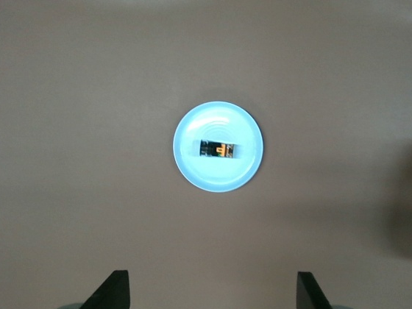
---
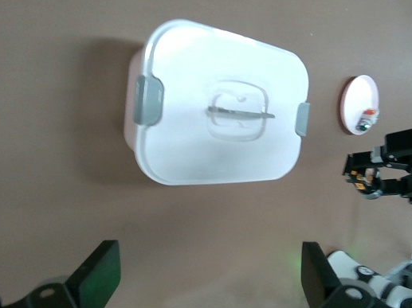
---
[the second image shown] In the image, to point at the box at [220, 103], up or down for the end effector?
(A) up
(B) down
(A)
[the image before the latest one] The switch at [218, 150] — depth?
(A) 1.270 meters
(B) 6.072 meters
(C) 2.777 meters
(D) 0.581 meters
(D)
